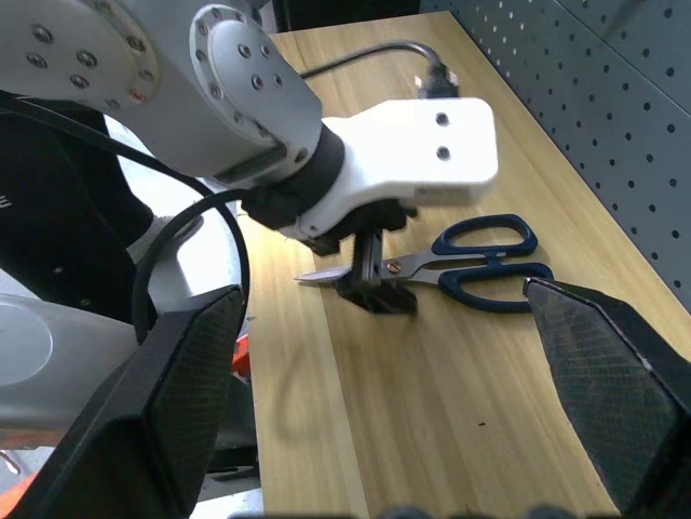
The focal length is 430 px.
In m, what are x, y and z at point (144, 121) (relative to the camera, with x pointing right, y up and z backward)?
(-0.074, 0.053, -0.159)

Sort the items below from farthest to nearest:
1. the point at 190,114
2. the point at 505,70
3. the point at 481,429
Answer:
the point at 505,70, the point at 481,429, the point at 190,114

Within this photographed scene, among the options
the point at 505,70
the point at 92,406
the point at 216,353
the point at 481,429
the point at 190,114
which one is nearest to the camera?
the point at 92,406

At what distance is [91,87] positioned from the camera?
0.461ft

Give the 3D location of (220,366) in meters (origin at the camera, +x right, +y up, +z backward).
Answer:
(-0.025, -0.022, -0.088)

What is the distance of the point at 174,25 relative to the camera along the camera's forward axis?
14.0 centimetres

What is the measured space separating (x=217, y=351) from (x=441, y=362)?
208 millimetres

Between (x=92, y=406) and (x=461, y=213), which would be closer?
(x=92, y=406)

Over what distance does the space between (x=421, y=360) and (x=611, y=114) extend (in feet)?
0.811

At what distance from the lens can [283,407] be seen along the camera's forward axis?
26.0 cm

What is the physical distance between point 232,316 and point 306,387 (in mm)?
180

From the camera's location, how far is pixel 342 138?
0.664 feet

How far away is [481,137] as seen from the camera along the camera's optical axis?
0.186 meters

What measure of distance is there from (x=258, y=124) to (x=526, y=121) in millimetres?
322

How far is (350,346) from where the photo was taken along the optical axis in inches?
11.01

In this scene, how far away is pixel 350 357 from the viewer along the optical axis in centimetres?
27.5

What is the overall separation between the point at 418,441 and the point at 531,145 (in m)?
0.279

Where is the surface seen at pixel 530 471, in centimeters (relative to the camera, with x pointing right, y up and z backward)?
(10.4, -11.5, -23.2)

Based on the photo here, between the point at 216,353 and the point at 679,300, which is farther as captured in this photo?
the point at 679,300

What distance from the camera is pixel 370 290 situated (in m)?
0.255

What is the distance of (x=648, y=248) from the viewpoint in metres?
0.305

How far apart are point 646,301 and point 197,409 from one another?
1.040ft

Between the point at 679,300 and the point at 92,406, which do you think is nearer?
the point at 92,406
